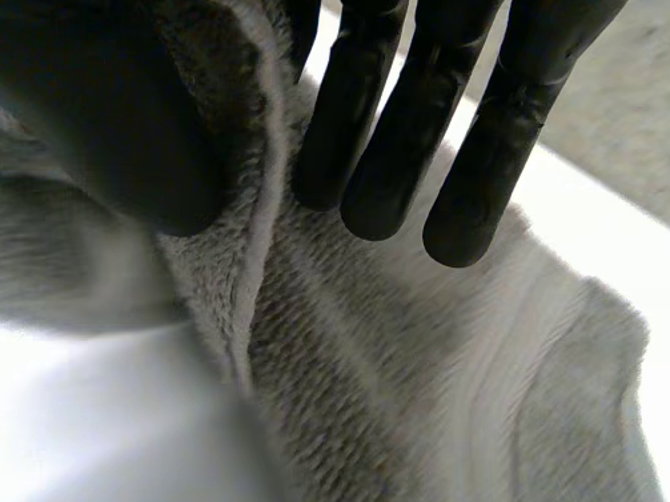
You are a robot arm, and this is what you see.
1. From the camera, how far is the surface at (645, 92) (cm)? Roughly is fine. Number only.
58
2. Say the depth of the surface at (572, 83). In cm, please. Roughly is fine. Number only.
62
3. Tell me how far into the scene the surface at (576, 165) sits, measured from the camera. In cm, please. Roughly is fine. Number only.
64
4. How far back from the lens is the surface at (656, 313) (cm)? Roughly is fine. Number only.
35
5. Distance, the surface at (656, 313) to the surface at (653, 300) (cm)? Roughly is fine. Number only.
2
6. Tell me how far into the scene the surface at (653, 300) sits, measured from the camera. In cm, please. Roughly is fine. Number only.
37
